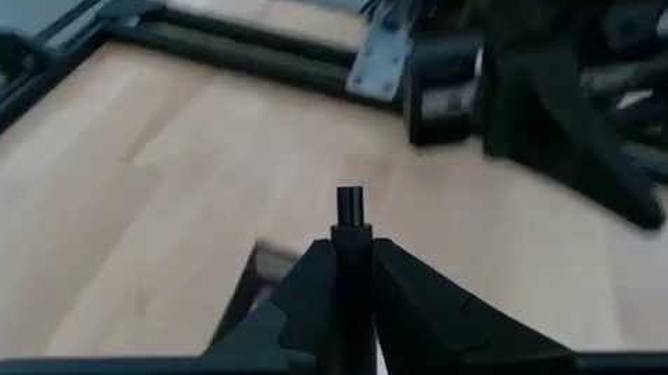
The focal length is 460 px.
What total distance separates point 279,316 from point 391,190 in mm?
332

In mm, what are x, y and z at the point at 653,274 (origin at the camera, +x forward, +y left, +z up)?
(373, -251, -69)

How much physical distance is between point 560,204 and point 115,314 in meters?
0.368

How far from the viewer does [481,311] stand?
0.230 feet

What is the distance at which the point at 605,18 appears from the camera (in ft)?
0.630

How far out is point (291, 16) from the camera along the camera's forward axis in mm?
540

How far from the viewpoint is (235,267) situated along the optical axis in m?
0.328

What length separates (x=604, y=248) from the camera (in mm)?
384

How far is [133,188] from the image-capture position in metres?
0.359

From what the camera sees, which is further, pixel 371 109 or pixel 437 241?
pixel 371 109

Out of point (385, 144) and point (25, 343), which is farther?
point (385, 144)

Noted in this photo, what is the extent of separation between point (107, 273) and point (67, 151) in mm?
131

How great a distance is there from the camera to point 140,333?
0.288m

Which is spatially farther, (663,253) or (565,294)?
(663,253)

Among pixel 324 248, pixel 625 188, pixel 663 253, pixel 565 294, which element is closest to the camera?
pixel 324 248

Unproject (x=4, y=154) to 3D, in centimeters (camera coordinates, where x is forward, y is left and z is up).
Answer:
(36.2, 27.8, 2.8)

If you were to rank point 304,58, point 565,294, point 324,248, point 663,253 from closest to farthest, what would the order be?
point 324,248
point 565,294
point 663,253
point 304,58

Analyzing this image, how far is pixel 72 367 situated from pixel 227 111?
415 millimetres

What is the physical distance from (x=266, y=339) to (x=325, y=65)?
445 millimetres

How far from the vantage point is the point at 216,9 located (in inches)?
20.87

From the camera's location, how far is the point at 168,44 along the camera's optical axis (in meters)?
0.468

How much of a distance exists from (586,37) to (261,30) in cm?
37.6

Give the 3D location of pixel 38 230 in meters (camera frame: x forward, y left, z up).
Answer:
(0.323, 0.220, -0.032)
